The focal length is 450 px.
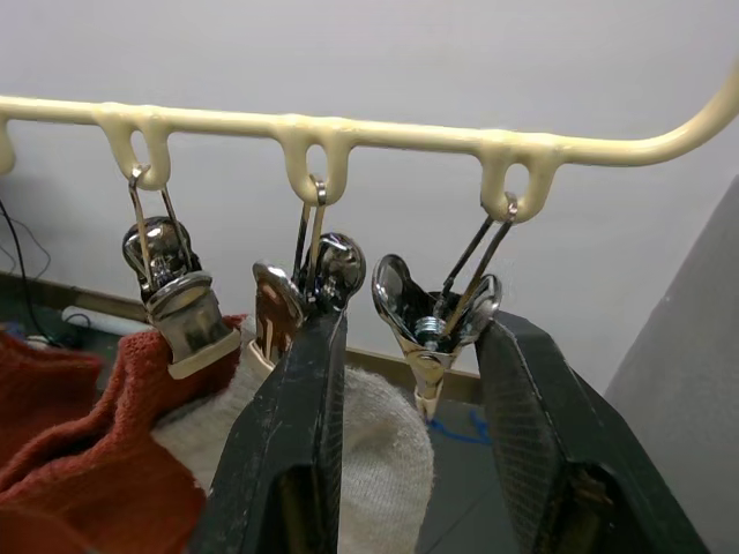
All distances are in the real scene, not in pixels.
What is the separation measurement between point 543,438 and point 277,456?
0.125 ft

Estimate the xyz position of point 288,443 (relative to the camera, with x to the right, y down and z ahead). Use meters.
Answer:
(-0.011, 0.023, 0.062)

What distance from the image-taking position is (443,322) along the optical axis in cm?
10.2

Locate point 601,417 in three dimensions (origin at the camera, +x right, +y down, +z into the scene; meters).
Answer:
(0.034, 0.021, 0.066)

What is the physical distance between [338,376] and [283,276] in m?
0.034

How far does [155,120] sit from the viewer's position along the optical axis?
0.102 meters

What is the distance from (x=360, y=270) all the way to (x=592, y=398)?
2.23 inches

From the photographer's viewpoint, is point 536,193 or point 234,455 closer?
point 234,455

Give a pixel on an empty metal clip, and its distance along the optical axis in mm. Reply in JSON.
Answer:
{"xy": [434, 330], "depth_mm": 102}

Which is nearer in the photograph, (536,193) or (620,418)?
(620,418)

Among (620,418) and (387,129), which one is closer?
(620,418)

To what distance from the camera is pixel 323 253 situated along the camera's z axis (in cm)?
10.4

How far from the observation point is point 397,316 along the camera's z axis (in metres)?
0.104

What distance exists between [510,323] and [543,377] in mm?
16

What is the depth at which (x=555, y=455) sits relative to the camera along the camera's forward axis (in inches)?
2.44

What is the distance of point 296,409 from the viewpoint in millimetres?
68

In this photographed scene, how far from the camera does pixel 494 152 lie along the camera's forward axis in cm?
8.9

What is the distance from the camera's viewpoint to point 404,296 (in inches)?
4.23
